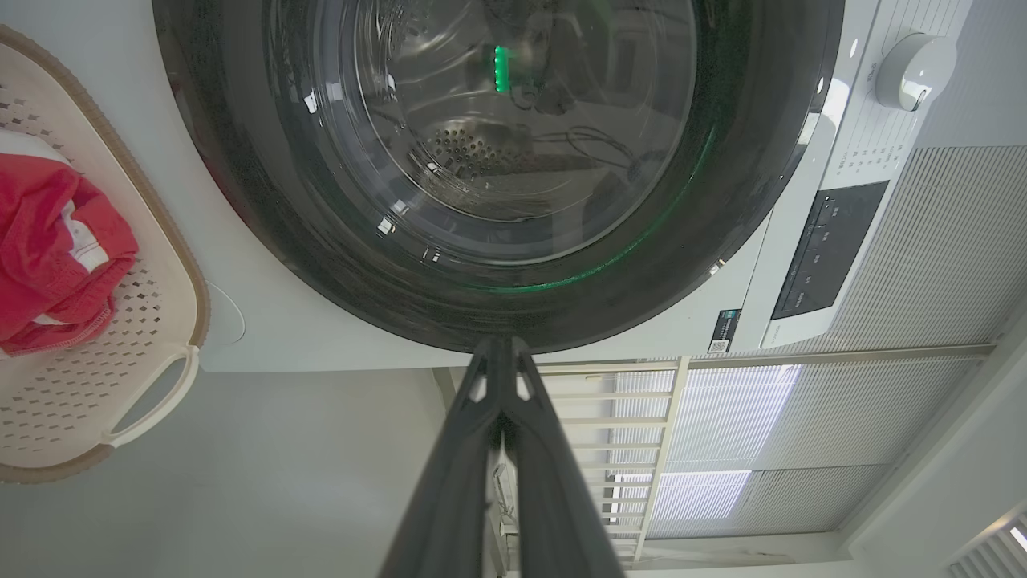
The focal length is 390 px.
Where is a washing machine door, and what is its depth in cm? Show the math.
Location: (241, 185)
Opposite edges: (213, 177), (789, 177)
Span in pixels = 789 − 213 = 576 px
Actual span ≈ 45.1 cm
Distance from the camera = focal length × actual span ÷ span in pixels = 390 × 45.1 ÷ 576 = 30.5 cm
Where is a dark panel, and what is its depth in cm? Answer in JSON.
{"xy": [830, 249], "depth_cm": 38.5}
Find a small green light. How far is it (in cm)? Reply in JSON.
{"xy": [501, 68], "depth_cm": 32.1}
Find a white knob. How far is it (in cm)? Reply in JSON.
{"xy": [915, 71], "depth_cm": 27.7}
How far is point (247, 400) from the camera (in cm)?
61.4
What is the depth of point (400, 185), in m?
0.367
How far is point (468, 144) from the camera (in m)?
0.354
